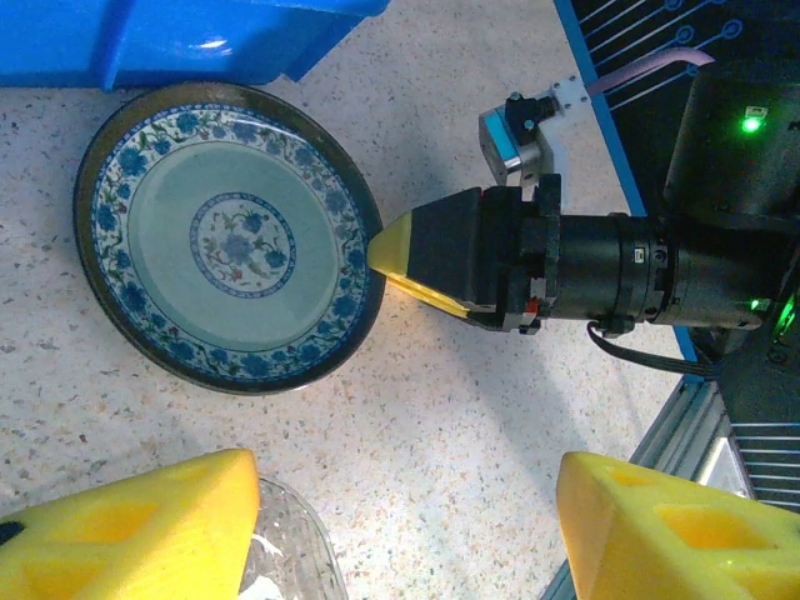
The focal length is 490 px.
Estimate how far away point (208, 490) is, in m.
0.073
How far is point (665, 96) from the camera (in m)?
0.548
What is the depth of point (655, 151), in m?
0.574
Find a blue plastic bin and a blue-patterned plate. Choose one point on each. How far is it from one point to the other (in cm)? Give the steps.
Blue plastic bin: pixel (106, 44), depth: about 17.9 cm
Blue-patterned plate: pixel (226, 218), depth: about 23.6 cm
Difference in the image plane: about 6.0 cm
Depth difference = 23.6 - 17.9 = 5.7 cm
Distance = sqrt(difference in the image plane^2 + depth difference^2) = sqrt(6.0^2 + 5.7^2) = 8.3 cm
